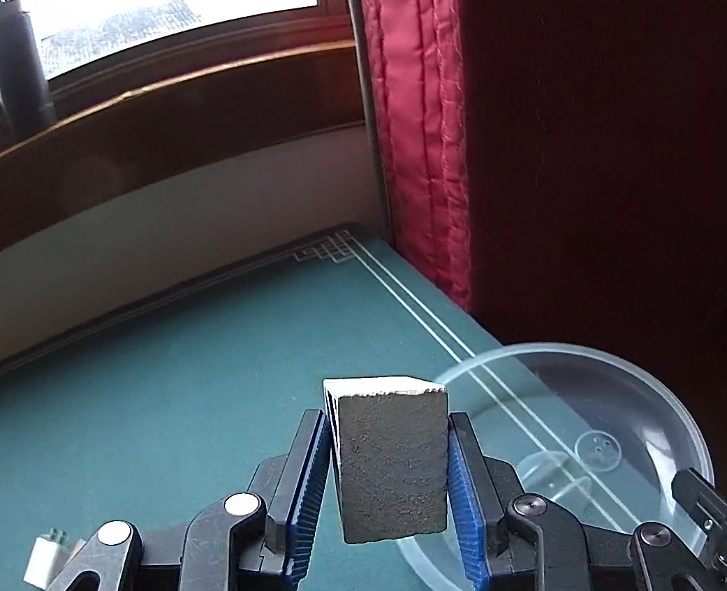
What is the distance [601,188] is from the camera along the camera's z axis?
395 millimetres

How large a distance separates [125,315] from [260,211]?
0.232 metres

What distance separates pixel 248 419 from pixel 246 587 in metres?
0.305

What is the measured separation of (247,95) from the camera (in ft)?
1.540

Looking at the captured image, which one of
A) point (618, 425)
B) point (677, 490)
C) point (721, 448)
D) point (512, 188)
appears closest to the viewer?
point (677, 490)

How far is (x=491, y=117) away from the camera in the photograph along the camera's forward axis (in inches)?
12.63

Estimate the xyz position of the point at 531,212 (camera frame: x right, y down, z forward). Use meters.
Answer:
(0.158, -0.079, 0.380)

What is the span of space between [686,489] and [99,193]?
1.985ft

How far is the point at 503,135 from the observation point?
0.331 meters

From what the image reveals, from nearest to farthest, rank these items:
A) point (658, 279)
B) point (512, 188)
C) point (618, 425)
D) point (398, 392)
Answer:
point (398, 392) < point (618, 425) < point (512, 188) < point (658, 279)

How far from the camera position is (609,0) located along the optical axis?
0.926 feet

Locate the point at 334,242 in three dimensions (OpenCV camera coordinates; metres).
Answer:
(-0.040, -0.072, 0.585)

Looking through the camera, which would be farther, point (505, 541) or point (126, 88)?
point (126, 88)

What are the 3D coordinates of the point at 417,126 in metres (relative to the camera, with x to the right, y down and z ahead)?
(0.051, -0.164, 0.390)

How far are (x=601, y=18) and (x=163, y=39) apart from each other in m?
0.548

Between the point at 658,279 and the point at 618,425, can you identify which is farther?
the point at 658,279

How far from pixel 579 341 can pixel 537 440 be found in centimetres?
28.2

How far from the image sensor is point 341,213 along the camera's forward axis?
0.615 m

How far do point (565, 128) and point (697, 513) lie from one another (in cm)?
33.0

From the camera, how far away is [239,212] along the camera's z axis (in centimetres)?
54.6

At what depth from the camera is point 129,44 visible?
1.557ft

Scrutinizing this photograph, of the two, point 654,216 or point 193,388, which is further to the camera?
point 654,216

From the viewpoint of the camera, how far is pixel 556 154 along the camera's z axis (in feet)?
1.160
